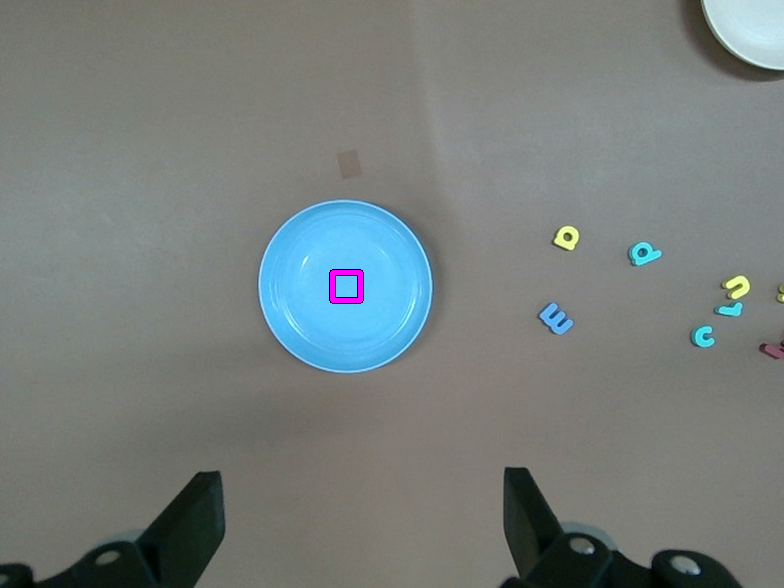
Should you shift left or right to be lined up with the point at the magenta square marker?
left
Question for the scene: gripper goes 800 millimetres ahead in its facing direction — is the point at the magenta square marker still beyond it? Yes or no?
no
